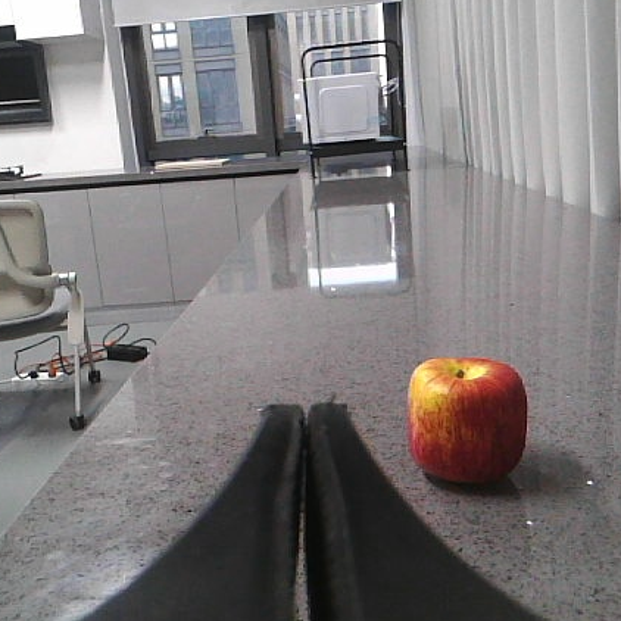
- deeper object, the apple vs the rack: The rack.
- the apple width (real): 6 cm.
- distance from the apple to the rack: 225 cm.
